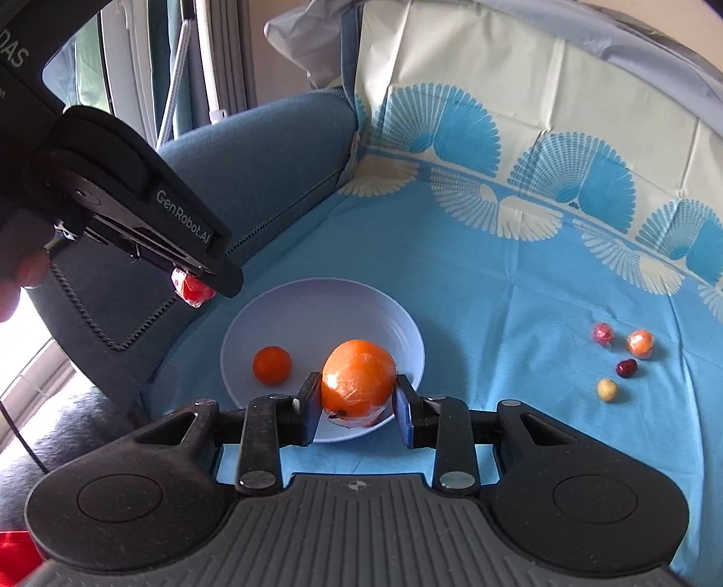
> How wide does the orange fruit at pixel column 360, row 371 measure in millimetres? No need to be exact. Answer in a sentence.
For the orange fruit at pixel column 360, row 371, the width is 28 millimeters.
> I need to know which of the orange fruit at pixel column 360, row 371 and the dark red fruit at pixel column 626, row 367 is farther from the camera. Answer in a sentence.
Seen from the camera, of the orange fruit at pixel column 360, row 371 and the dark red fruit at pixel column 626, row 367 the further one is the dark red fruit.
